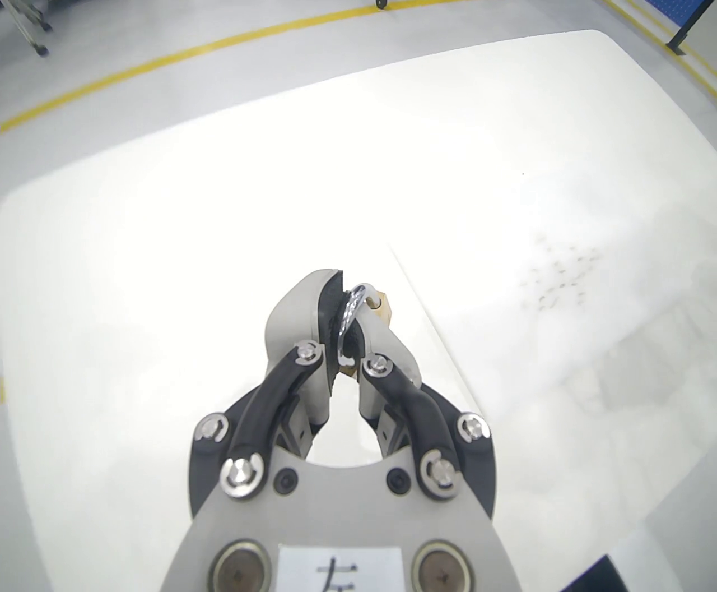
Input: The silver shackle seen at (350,309) or the surface at (429,271): which one is nearer the camera?
A: the surface at (429,271)
B: the silver shackle seen at (350,309)
Output: B
Input: So which is further, the surface at (281,137) or the surface at (339,471)?
A: the surface at (281,137)
B: the surface at (339,471)
Output: A
Input: camera to the surface at (105,393) longer than camera to the surface at (206,169)?
A: Yes
B: No
Output: B
Input: From the camera, how far is the surface at (336,360)?
A: 5 centimetres
B: 11 centimetres
Output: B
